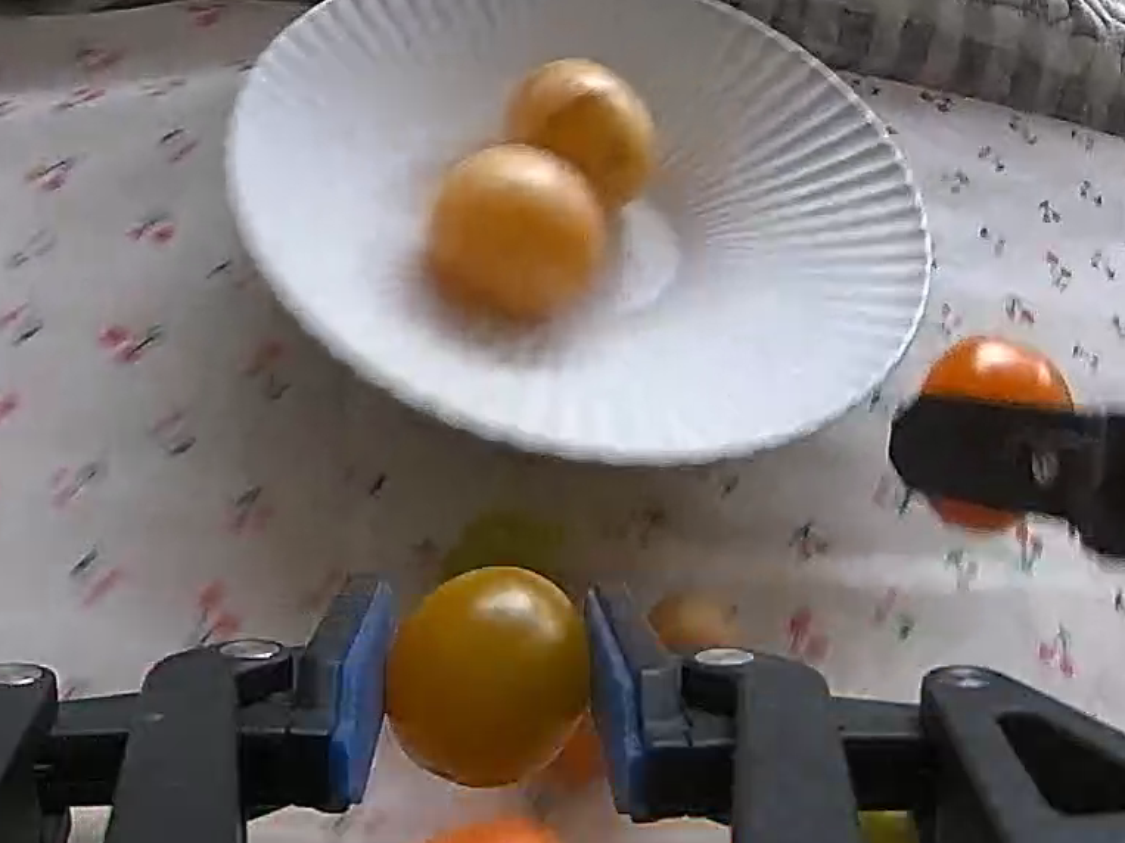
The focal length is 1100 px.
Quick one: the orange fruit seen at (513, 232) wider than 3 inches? no
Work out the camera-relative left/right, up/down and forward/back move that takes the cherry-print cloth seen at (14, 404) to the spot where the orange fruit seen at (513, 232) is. right 5.4 inches / up 1.8 inches / forward 0.4 inches
